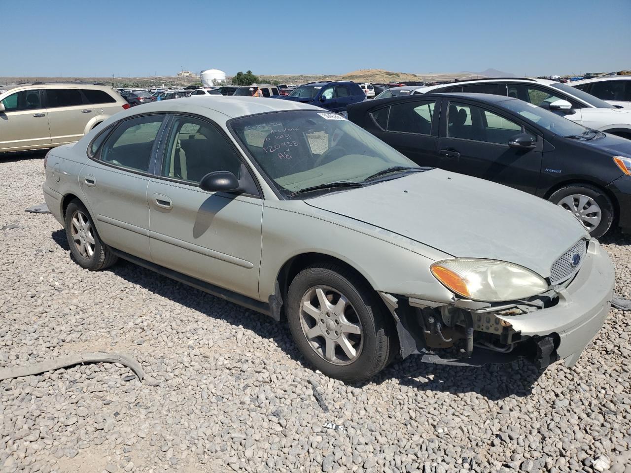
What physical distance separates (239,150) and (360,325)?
151cm

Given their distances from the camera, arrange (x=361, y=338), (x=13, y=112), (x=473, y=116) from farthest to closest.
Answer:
(x=13, y=112), (x=473, y=116), (x=361, y=338)

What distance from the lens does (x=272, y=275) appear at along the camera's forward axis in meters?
3.35

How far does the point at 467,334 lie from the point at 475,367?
292 millimetres

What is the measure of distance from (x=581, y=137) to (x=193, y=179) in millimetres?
4573

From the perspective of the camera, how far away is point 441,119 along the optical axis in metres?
6.46

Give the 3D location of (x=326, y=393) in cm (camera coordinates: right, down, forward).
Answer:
(7, 97, 315)

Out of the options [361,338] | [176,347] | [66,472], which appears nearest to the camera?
[66,472]

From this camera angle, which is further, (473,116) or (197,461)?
(473,116)

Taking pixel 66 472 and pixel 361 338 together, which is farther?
pixel 361 338

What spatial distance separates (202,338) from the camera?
381 centimetres

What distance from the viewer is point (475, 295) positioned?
2.63 m

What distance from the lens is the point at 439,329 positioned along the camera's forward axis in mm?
2760

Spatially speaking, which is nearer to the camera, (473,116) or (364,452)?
(364,452)

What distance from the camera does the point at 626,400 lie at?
2.96m

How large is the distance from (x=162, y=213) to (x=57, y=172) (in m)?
1.83

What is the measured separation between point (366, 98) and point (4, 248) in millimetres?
18924

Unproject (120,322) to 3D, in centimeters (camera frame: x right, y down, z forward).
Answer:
(-158, 70, 410)

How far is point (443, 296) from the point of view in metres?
2.65

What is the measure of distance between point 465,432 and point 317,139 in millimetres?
2354

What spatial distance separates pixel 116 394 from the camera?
125 inches

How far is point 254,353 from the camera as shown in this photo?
11.8 feet

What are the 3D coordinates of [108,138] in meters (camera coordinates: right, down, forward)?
(-1.93, -0.91, 4.73)
